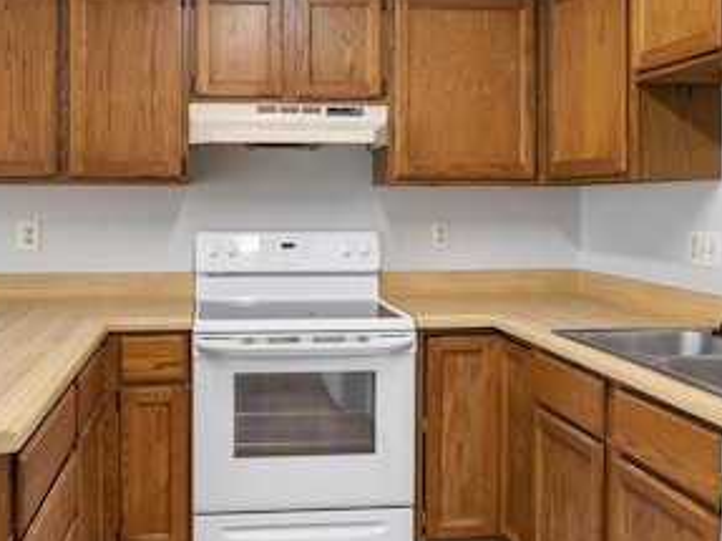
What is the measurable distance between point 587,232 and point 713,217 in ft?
2.80

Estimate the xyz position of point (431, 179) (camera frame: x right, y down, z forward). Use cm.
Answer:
(26, -35, 302)

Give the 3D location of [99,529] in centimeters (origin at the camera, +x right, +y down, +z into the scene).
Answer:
(-83, 81, 249)

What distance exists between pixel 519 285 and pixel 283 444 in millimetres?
1311

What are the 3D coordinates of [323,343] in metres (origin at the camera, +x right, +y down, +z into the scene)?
(-0.13, 0.23, 2.62)

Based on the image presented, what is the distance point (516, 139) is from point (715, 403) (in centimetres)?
161

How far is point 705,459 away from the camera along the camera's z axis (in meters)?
1.71

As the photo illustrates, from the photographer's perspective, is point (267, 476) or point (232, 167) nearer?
point (267, 476)

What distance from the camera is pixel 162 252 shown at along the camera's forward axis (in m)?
3.15

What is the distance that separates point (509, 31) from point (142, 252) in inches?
66.4

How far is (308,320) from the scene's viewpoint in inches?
104

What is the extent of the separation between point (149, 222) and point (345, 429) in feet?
3.79

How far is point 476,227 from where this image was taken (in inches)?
134

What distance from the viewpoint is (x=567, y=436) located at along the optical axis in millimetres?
2333

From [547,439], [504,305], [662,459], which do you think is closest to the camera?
[662,459]

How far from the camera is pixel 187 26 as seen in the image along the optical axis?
2794mm

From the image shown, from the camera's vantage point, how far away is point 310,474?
8.78ft

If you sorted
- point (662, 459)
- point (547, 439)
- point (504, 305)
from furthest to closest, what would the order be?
point (504, 305) → point (547, 439) → point (662, 459)

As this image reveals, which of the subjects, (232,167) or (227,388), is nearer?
(227,388)

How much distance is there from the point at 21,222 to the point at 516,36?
208cm

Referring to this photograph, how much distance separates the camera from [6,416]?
139cm

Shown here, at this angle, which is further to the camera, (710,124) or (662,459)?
(710,124)

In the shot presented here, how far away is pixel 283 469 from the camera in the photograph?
2.66m
